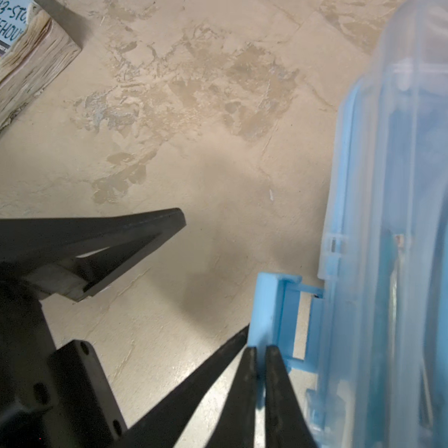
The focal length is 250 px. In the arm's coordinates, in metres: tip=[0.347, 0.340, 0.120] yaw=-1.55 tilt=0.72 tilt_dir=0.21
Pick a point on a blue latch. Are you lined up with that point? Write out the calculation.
Blue latch: at (271, 302)
Going straight down, the gripper lands at: (259, 365)
Offset right in the image ≈ 0.005 m
Offset up in the image ≈ 0.021 m
Image right, in the arm's axes = (cos(yaw), sin(yaw)) = (cos(-1.55), sin(-1.55)) = (0.021, -1.000)
Image up, in the arm's axes = (-sin(yaw), cos(yaw)) = (1.000, 0.021)
Move = offset right * image right + offset up * image up = 0.005 * (0.021, -1.000) + 0.021 * (1.000, 0.021) = (0.021, -0.005) m
Target = tip + move = (0.347, 0.340) + (0.021, -0.005) = (0.368, 0.335) m
Distance to move = sqrt(0.021^2 + (-0.005)^2) = 0.022 m
Lined up (within 0.02 m)? 0.022 >= 0.02, so no
